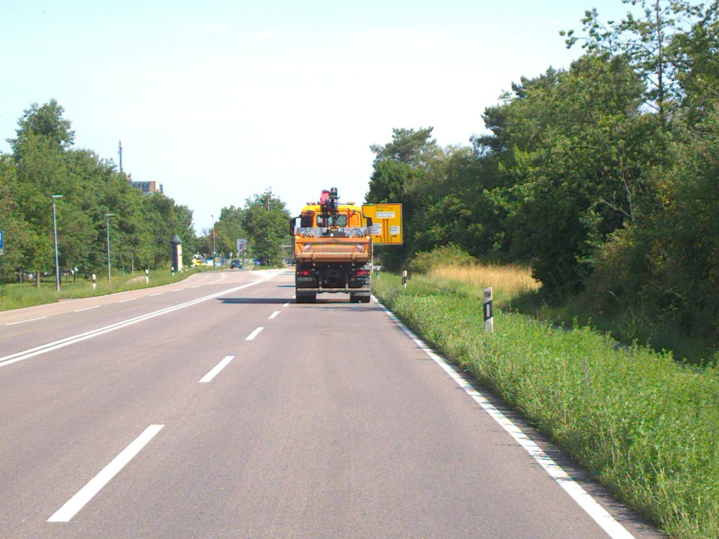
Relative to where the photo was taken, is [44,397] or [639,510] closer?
[639,510]

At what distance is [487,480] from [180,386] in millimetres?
9499

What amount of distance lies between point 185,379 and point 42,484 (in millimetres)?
10512

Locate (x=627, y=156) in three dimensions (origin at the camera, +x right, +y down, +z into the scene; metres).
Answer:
(7.21, -3.04, 51.03)

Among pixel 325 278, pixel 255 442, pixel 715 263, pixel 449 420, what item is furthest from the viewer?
pixel 325 278

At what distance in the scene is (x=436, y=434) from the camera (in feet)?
52.6

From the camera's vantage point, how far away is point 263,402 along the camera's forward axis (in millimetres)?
19391

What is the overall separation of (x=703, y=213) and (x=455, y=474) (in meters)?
20.6

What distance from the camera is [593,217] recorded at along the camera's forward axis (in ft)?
167

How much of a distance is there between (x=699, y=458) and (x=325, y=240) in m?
49.6

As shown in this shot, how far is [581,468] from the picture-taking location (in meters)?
13.6

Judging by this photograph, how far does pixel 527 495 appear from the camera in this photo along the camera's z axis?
12.1m

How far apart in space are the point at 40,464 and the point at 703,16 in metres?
43.1

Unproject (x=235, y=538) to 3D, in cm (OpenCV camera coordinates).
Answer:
(-67, 144, 1018)

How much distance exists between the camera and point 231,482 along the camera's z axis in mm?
12685

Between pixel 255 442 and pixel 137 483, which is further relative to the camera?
pixel 255 442

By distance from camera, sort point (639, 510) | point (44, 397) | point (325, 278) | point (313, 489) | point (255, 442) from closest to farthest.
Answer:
point (639, 510) < point (313, 489) < point (255, 442) < point (44, 397) < point (325, 278)

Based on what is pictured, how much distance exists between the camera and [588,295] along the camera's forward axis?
5174cm

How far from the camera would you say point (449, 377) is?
23.7 metres

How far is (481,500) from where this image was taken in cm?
1174

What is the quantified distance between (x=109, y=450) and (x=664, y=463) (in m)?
4.88

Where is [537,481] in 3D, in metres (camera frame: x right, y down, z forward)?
(1.20, 1.43, 12.81)

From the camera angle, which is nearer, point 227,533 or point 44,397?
point 227,533
